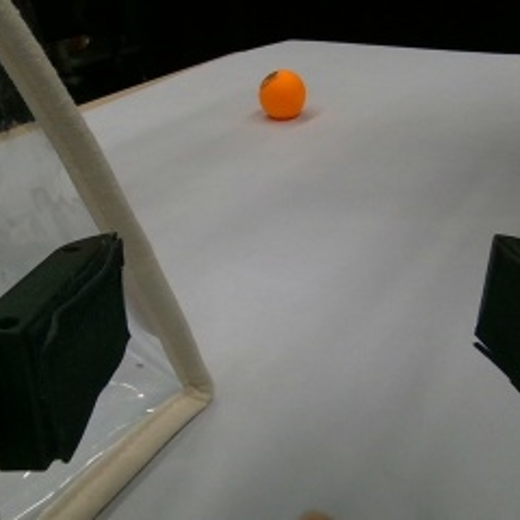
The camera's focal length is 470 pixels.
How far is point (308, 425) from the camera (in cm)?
15.9
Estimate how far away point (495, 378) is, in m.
0.17
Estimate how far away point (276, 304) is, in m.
0.21
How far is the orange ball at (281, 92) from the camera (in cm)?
37.2
